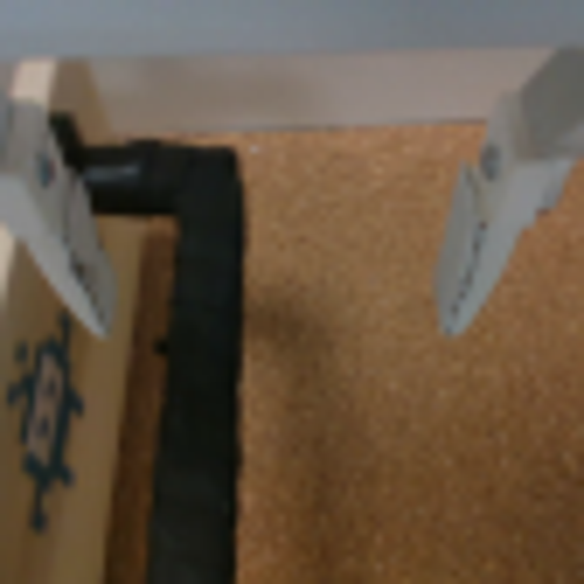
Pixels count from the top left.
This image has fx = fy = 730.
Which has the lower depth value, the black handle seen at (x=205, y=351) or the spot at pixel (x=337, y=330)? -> the black handle seen at (x=205, y=351)
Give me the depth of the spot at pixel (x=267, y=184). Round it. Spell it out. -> fifty centimetres
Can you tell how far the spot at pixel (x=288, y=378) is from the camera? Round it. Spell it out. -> forty-three centimetres
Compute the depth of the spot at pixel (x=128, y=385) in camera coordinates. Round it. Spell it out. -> forty-three centimetres
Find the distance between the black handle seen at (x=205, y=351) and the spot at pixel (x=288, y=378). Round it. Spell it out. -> seventeen centimetres
